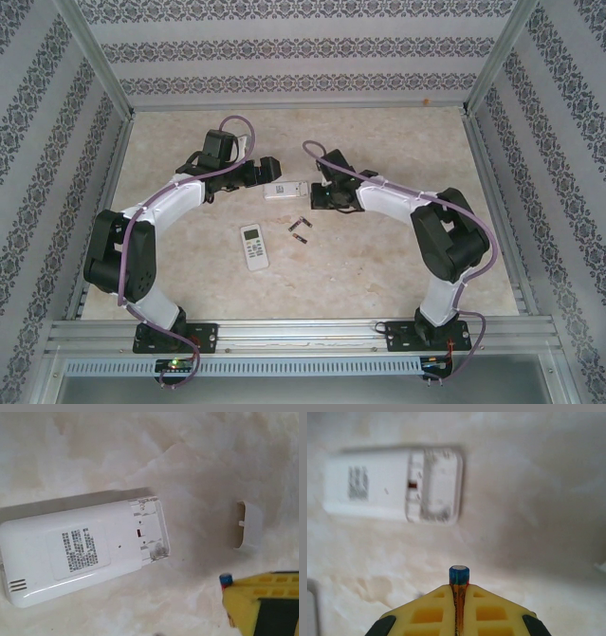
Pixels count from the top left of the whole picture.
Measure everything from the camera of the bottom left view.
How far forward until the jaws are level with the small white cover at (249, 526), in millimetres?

219 mm

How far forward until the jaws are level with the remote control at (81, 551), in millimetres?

100 mm

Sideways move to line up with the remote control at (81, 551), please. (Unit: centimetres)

4.1 cm left

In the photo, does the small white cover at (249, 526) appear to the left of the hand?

no

